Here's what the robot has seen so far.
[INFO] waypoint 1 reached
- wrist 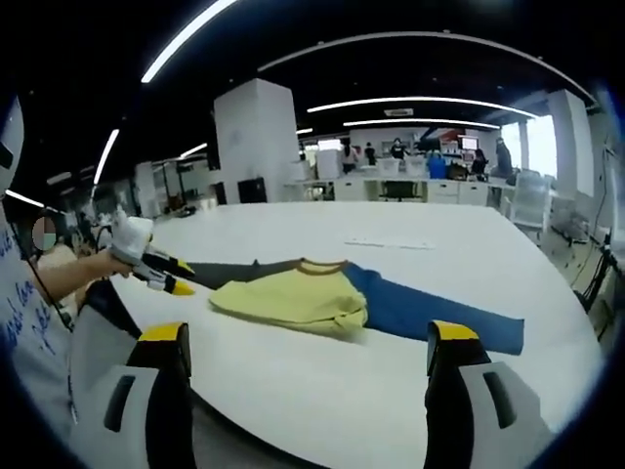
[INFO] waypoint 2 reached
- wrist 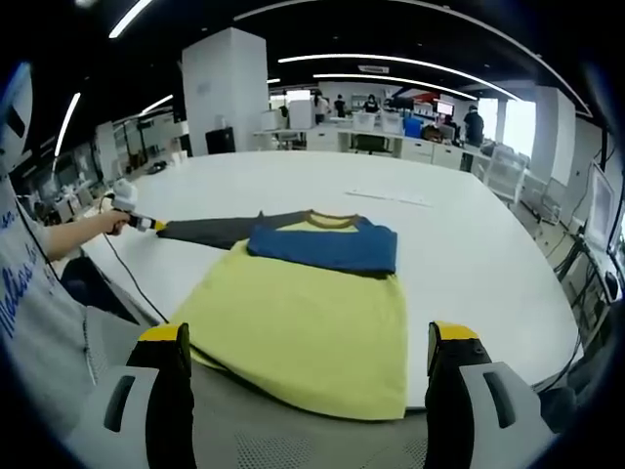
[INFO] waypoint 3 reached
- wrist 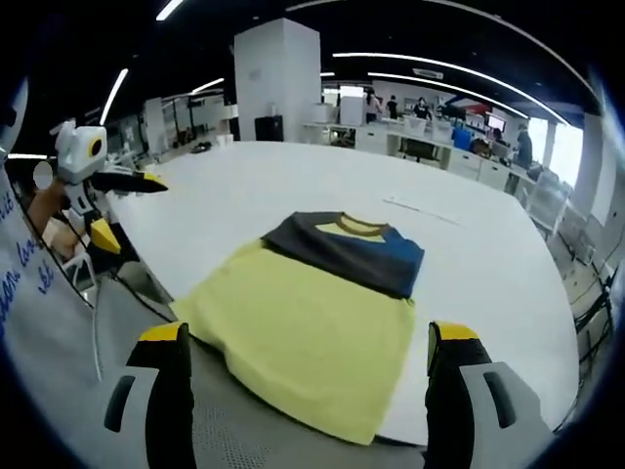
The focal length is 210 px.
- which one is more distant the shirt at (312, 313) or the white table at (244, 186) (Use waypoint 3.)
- Probably the white table.
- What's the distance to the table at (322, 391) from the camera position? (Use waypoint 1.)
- 8.3 inches.
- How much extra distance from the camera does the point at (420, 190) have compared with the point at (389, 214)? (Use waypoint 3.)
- Estimated 5.7 inches.
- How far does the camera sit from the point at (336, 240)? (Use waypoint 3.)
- About 17.2 inches.
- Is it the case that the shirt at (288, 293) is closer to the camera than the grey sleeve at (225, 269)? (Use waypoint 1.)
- Yes
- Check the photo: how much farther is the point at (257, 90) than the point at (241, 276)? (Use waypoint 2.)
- About 89.8 inches further away.
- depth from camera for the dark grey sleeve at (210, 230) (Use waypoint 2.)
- Roughly 19.9 inches from the viewpoint.
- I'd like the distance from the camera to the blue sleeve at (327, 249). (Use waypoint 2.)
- The camera is 16.3 inches from the blue sleeve at (327, 249).
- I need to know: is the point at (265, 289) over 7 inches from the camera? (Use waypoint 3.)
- Yes
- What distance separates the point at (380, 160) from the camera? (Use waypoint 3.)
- Its depth is about 38.6 inches.
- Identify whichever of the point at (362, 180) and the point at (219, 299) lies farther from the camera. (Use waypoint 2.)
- My answer is the point at (362, 180).
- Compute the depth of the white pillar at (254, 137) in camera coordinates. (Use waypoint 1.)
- That's 110.0 inches.
